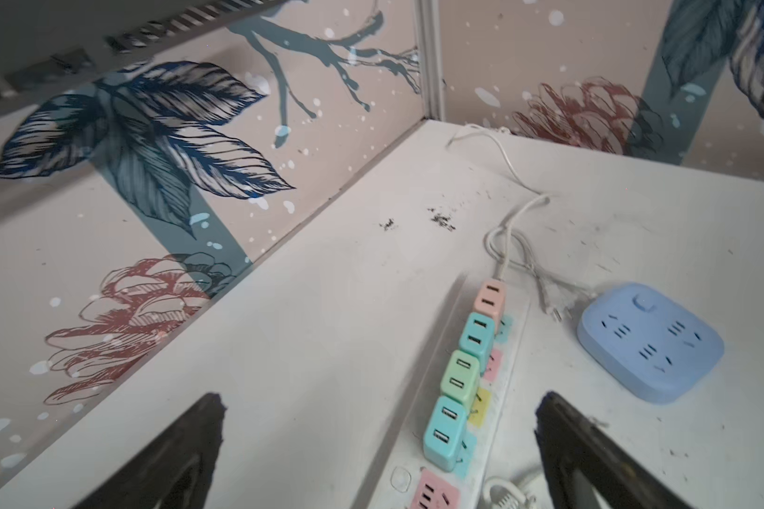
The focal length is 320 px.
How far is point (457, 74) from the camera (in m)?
0.743
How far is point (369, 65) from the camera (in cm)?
65.7
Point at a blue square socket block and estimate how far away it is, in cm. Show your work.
Position in the image: (443, 435)
Edges: (426, 428), (461, 438)
Size in the image = √((461 - 426)² + (438 - 428)²) = 36 px
Actual size ≈ 2.8 cm
Distance = focal length · actual size / size in the image = 320 · 2.8 / 36 = 24.9 cm
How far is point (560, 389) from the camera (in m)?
0.327
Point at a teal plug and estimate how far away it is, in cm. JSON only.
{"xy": [478, 335], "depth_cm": 30.4}
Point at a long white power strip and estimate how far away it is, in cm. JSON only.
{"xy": [406, 464], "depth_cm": 28.2}
